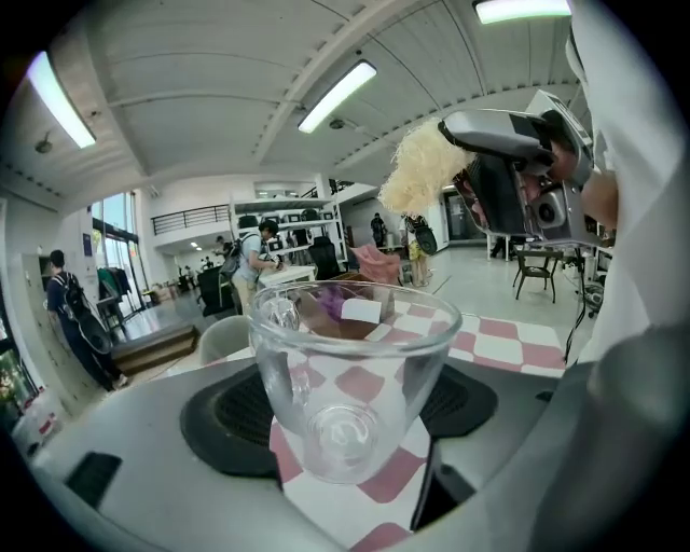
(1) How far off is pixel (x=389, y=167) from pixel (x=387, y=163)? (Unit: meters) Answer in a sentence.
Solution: The vector from pixel (x=387, y=163) to pixel (x=389, y=167) has a length of 0.34 m.
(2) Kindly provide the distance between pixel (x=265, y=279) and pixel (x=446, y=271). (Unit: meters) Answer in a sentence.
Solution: Pixel (x=265, y=279) and pixel (x=446, y=271) sit about 3.56 m from each other.
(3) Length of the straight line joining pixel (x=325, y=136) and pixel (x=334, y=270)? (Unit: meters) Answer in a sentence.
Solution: From pixel (x=325, y=136) to pixel (x=334, y=270) it is 2.43 m.
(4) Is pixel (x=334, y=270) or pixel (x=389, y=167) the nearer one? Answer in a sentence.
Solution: Of pixel (x=334, y=270) and pixel (x=389, y=167), the shallower in depth is pixel (x=334, y=270).
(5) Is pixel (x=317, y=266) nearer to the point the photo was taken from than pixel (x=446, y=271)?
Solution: yes
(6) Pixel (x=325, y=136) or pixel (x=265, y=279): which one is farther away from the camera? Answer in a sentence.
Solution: Looking at pixel (x=325, y=136) and pixel (x=265, y=279), the one further back is pixel (x=325, y=136).
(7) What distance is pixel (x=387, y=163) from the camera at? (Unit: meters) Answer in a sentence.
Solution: The z-distance from the camera to pixel (x=387, y=163) is 3.66 m.
